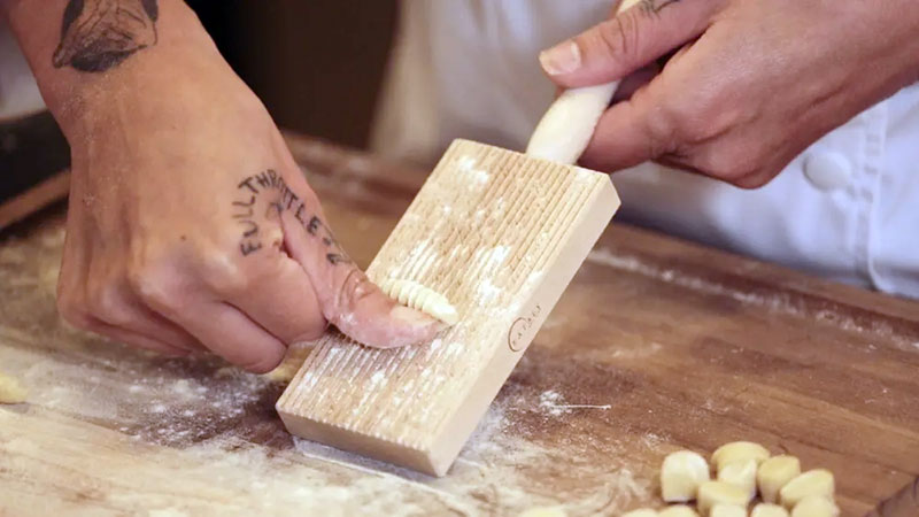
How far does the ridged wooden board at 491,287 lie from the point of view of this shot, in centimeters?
Around 58.5 centimeters
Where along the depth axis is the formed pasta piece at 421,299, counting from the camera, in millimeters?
Around 579 millimeters
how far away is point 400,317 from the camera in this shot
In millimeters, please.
Around 571 millimeters
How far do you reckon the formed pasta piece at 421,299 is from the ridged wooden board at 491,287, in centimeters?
Around 2.4 centimeters
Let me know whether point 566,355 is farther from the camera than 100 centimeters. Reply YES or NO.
NO
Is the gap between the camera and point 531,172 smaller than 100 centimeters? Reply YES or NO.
YES
